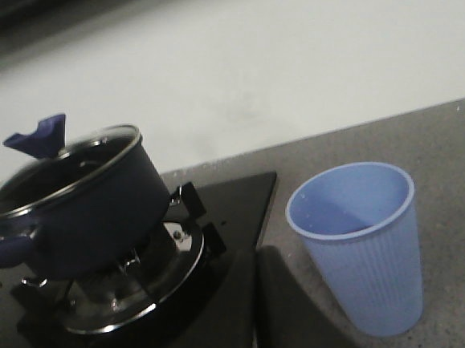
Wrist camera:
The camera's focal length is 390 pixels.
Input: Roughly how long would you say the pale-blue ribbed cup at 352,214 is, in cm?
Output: 11.8 centimetres
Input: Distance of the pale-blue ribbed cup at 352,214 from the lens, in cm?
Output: 30.2 centimetres
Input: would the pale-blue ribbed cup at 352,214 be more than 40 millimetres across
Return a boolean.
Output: true
